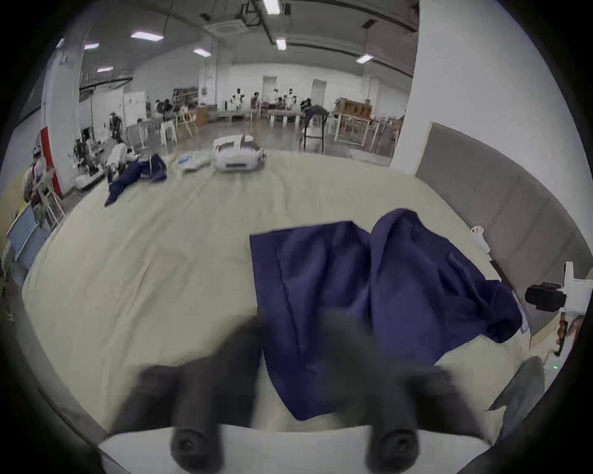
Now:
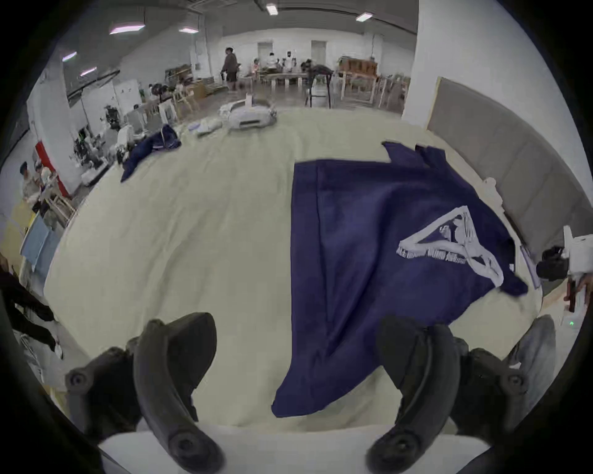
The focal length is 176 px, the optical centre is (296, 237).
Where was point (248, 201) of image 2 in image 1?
[218, 255]
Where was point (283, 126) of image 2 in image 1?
[270, 172]
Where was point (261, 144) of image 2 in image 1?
[242, 191]
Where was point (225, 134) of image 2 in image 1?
[211, 173]
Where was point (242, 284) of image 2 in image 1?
[202, 341]
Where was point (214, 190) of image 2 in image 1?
[188, 237]
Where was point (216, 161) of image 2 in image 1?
[197, 204]
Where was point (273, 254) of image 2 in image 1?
[234, 315]
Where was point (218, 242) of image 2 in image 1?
[184, 295]
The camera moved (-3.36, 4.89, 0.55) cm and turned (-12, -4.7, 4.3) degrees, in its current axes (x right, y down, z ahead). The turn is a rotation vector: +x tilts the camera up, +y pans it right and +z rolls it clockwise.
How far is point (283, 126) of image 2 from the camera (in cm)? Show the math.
In image 1: (270, 172)
Lens distortion: too large to triangulate
Estimated depth: about 60.6 cm
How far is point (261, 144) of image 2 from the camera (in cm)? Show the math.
In image 1: (242, 191)
Lens distortion: too large to triangulate
Estimated depth: about 49.7 cm
